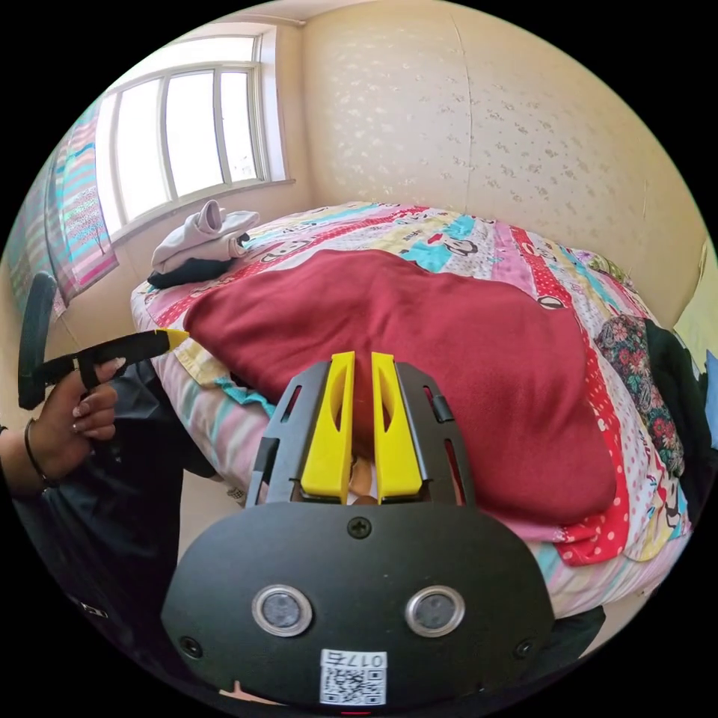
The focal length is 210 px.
Question: Would you say the surface at 299,321 lies more than 6 inches from where the camera is?
Answer: Yep

Question: Compute the depth of the surface at 470,286 in camera coordinates. Answer in inches.
Answer: 11.2

Question: The surface at 428,322 — depth in inches?
Answer: 8.3

Question: Does the surface at 325,235 appear deeper in the image than the surface at 520,402?
Answer: Yep

Question: Tell which is farther away: the surface at 357,306 or the surface at 545,373.
Answer: surface at 357,306

